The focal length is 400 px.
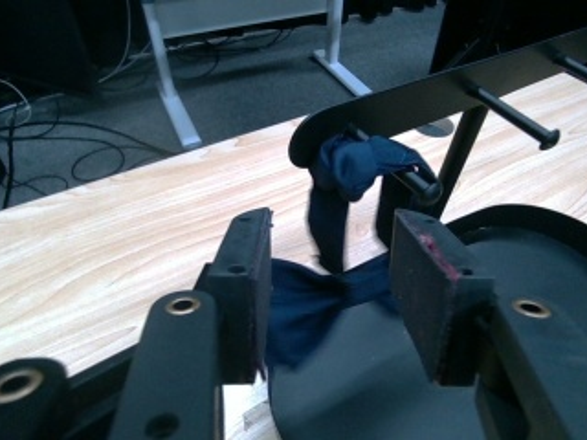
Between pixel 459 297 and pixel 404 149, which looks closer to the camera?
pixel 459 297

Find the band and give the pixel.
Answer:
[349, 169]

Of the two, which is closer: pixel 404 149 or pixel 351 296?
pixel 404 149

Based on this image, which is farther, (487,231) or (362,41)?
(362,41)

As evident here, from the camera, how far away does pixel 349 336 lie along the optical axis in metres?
0.287

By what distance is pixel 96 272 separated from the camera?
32.3cm

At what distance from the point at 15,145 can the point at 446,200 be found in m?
1.563

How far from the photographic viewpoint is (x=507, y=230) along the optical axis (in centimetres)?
35.2

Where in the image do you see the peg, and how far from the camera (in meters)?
(419, 184), 0.107 meters

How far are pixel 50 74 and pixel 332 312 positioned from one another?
1541 mm

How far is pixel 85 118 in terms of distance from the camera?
1479 millimetres

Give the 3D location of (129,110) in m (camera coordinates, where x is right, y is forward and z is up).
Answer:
(-0.626, 1.514, 0.416)

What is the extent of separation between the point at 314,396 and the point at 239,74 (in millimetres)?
1637

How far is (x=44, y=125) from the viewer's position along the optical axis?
1447mm

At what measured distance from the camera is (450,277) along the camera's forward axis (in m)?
0.071

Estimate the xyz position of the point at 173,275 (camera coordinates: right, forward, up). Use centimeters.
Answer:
(-9.7, 32.3, -4.5)

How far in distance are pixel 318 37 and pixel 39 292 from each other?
1.907 metres

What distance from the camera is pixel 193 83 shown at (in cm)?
164.3

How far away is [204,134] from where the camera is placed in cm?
142.3
